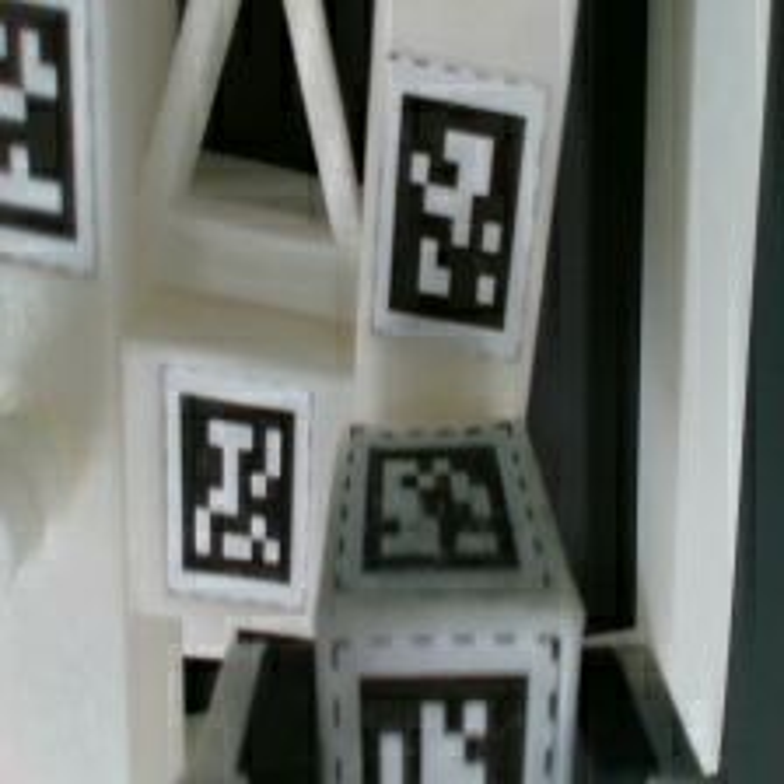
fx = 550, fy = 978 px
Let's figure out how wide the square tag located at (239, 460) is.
The true width of the square tag located at (239, 460) is 2.6 cm.
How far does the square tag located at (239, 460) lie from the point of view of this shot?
The square tag located at (239, 460) lies at roughly 10.3 cm from the camera.
